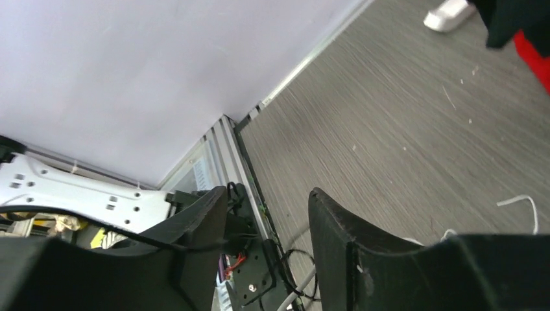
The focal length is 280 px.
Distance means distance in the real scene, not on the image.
Can you estimate how far point (108, 19) is from point (502, 216)? -> 60.5 cm.
Work out how far point (265, 204) is from the camera's viewpoint. -> 47.0 cm.
In terms of distance from the camera, by what margin does point (272, 218) exceed point (521, 79)? -> 15.3 cm.
Assess if point (502, 216) is at a larger distance from the camera than point (301, 112). -> No.
What distance separates point (265, 204) from point (272, 218)? -> 3.2 cm.
Please tell me the depth of point (108, 19) as seen from the camera. -> 46.7 cm.
Tell me how far into the scene point (62, 127) sits, measured from the camera. -> 56.8 cm.
Please estimate how far point (521, 79) lies from point (301, 112). -> 29.3 cm.
